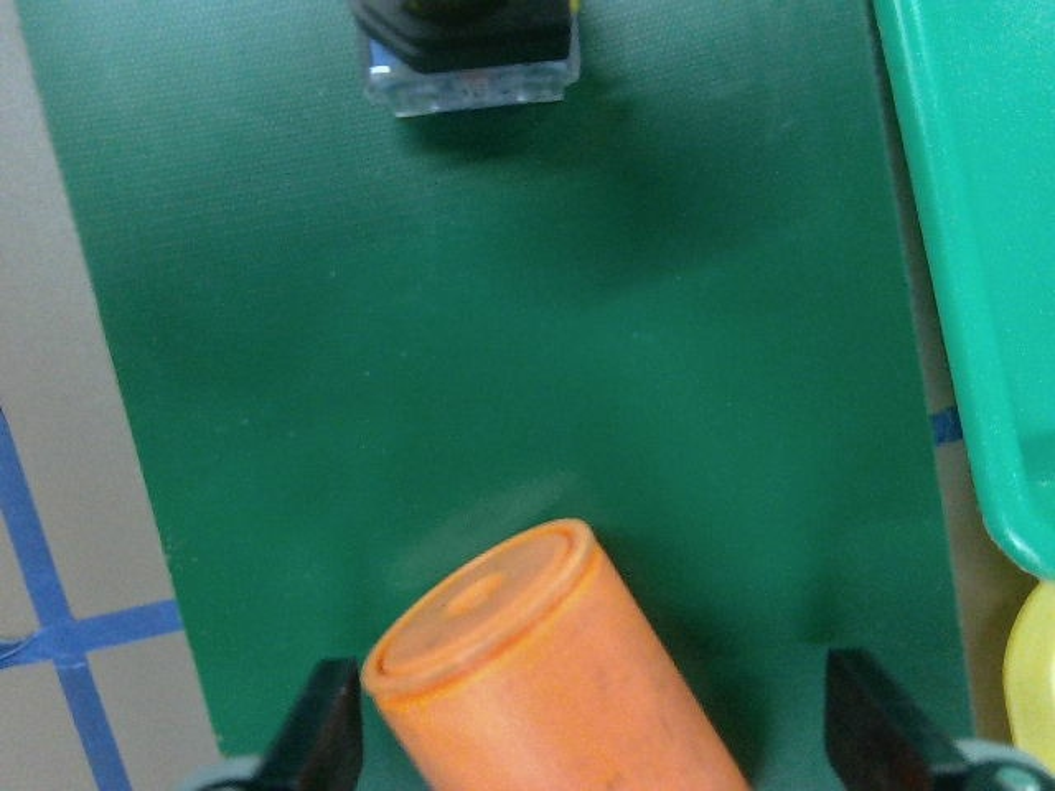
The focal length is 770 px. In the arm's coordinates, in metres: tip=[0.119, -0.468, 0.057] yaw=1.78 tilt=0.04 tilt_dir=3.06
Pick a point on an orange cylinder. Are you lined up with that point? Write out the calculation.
Orange cylinder: at (525, 676)
Going straight down, the gripper lands at: (587, 671)
Error right in the image: about -0.013 m
Error up in the image: about 0.018 m
Image right, in the arm's axes = (cos(yaw), sin(yaw)) = (cos(1.78), sin(1.78)) = (-0.208, 0.978)
Image up, in the arm's axes = (-sin(yaw), cos(yaw)) = (-0.978, -0.208)
Move = error right * image right + error up * image up = -0.013 * (-0.208, 0.978) + 0.018 * (-0.978, -0.208) = (-0.015, -0.016) m
Target = tip + move = (0.119, -0.468) + (-0.015, -0.016) = (0.104, -0.484) m
Length of the move = sqrt((-0.015)^2 + (-0.016)^2) = 0.022 m
Lined up (within 0.02 m)? 0.022 >= 0.02, so no
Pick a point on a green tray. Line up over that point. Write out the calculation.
Green tray: at (973, 61)
Going straight down, the gripper lands at: (587, 671)
Error right in the image: about 0.109 m
Error up in the image: about 0.141 m
Image right, in the arm's axes = (cos(yaw), sin(yaw)) = (cos(1.78), sin(1.78)) = (-0.208, 0.978)
Image up, in the arm's axes = (-sin(yaw), cos(yaw)) = (-0.978, -0.208)
Move = error right * image right + error up * image up = 0.109 * (-0.208, 0.978) + 0.141 * (-0.978, -0.208) = (-0.161, 0.077) m
Target = tip + move = (0.119, -0.468) + (-0.161, 0.077) = (-0.042, -0.391) m
Length of the move = sqrt((-0.161)^2 + 0.077^2) = 0.178 m
Lined up to begin with (within 0.02 m)? 0.178 >= 0.02, so no
